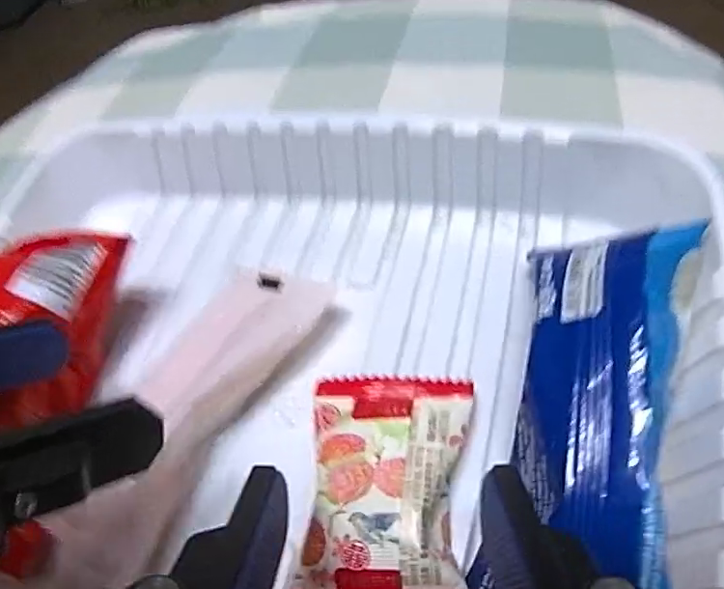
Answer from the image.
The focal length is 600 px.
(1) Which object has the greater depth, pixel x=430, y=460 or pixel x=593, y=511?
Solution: Looks like pixel x=430, y=460.
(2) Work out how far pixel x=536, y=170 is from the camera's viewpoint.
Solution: Its depth is about 185 millimeters.
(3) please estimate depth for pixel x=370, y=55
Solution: Depth: 274 millimeters.
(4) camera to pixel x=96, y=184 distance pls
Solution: I'd say 250 millimeters.
